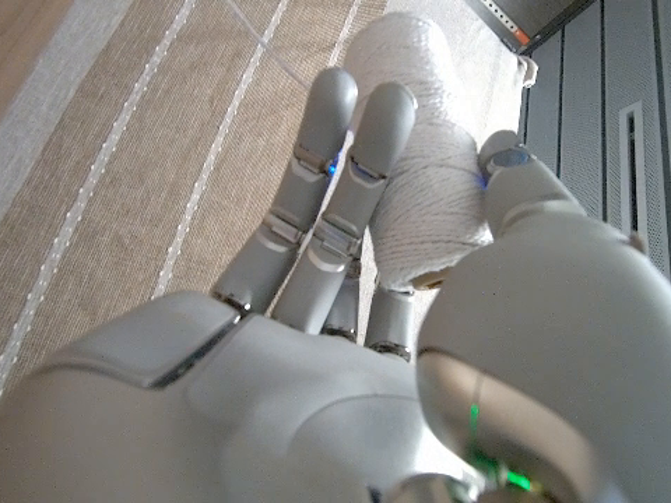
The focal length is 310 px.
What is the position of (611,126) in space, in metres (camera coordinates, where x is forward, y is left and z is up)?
(1.206, -1.146, 0.478)

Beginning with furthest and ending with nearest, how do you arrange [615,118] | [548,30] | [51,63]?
1. [548,30]
2. [615,118]
3. [51,63]

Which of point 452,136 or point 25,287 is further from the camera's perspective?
point 25,287

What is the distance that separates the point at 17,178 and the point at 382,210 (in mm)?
447

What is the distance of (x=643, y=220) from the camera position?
1.008 m

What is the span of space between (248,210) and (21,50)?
0.892 feet

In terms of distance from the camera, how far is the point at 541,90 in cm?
158.4

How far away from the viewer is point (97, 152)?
0.401 metres

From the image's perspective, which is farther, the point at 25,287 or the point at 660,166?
the point at 660,166

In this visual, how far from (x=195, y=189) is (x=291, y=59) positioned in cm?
26.8

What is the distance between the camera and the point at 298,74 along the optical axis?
0.534 metres

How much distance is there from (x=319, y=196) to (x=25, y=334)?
40.4 centimetres

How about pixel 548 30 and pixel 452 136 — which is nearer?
pixel 452 136

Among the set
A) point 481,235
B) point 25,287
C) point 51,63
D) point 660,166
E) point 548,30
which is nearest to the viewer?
point 481,235

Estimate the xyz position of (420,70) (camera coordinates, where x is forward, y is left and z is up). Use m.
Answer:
(0.117, -0.033, 0.064)

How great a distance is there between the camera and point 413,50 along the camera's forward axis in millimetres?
118

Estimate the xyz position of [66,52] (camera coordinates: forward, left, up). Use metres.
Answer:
(0.409, 0.323, 0.222)

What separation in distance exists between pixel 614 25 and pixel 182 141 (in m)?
1.889

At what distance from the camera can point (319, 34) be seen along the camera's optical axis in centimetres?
56.7

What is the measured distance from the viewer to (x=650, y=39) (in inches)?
45.62

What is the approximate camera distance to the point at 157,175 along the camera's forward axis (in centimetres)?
42.1

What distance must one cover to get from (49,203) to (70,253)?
0.186 feet

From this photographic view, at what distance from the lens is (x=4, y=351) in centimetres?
33.5
